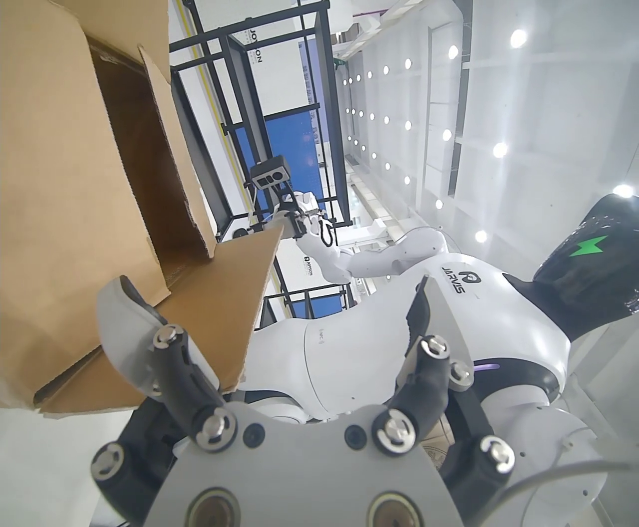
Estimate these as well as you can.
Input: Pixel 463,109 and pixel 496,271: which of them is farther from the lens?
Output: pixel 463,109
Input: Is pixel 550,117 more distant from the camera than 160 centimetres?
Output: yes
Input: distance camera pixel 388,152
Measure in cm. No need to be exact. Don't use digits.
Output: five hundred sixty-one centimetres
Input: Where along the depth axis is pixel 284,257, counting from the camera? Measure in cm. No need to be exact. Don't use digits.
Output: three hundred sixty-six centimetres
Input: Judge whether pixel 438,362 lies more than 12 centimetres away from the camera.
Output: no
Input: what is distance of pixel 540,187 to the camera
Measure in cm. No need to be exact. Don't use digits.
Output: two hundred eighty-four centimetres
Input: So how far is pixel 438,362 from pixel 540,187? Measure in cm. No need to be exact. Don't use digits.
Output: four hundred eighteen centimetres
